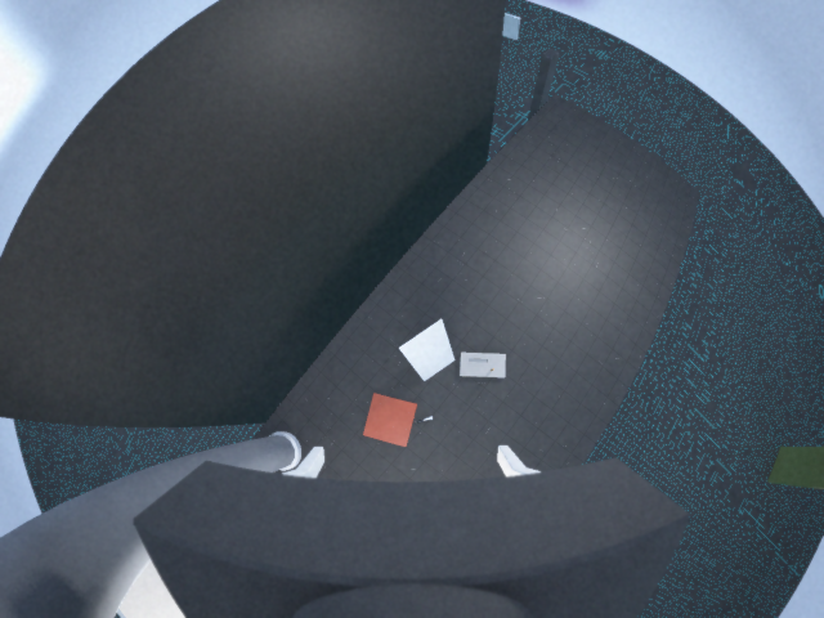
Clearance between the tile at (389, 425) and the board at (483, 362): 107 mm
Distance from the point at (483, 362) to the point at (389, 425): 237 mm
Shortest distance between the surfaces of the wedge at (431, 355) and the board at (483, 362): 12 mm
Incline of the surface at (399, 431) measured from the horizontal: 0°
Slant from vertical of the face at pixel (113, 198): 0°
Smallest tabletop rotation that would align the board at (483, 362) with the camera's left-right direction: 4°
